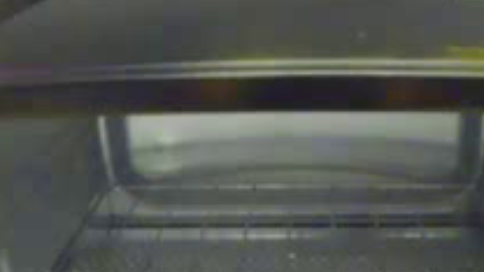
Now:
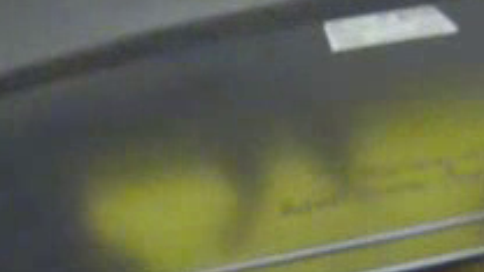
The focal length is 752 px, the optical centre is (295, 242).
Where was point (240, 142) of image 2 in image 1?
[395, 35]
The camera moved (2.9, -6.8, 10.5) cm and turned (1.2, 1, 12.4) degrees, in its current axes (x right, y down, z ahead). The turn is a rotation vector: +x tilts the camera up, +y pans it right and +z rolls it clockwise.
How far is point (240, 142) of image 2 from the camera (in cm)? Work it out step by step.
Match in image 1: (395, 35)
Lens distortion: too large to triangulate
Depth ~ 19.6 cm
